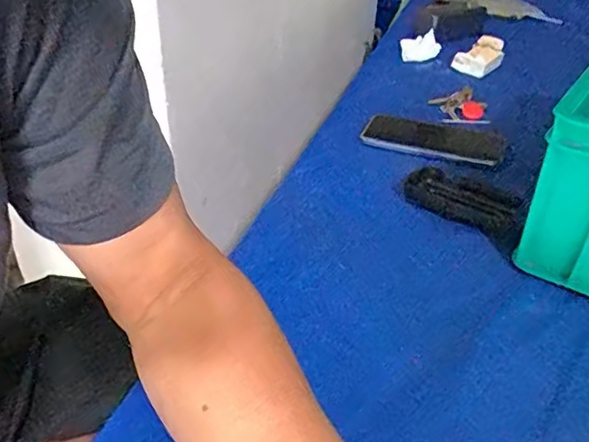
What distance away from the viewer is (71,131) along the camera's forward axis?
268 millimetres

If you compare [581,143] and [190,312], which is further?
[581,143]

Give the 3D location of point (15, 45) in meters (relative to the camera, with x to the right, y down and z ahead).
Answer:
(-0.112, -0.071, 0.229)

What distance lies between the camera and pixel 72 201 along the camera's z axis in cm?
28.7

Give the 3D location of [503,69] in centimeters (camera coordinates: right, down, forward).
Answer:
(47.5, -34.3, 128.6)

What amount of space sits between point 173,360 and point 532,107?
1140 mm

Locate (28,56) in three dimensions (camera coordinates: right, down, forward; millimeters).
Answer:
(-111, -68, 237)

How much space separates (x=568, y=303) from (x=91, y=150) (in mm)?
396

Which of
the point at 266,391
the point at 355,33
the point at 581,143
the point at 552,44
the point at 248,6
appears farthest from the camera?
the point at 355,33

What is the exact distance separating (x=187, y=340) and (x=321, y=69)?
1456 millimetres

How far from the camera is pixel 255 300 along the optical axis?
0.363 m

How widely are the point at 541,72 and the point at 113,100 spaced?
1131 mm

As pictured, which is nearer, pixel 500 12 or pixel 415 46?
pixel 415 46

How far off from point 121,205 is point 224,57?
134.5cm

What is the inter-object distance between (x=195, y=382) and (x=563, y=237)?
32.0cm

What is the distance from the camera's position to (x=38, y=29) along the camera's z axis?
23.2 centimetres

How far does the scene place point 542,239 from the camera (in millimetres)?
475

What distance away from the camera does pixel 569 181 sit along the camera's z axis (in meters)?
0.435

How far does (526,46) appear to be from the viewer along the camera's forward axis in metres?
1.214

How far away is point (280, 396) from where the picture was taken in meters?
0.305

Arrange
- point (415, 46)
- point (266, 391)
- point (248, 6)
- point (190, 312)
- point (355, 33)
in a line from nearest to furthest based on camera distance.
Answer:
1. point (266, 391)
2. point (190, 312)
3. point (415, 46)
4. point (248, 6)
5. point (355, 33)

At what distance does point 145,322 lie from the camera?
352 millimetres

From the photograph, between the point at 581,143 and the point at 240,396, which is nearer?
the point at 240,396
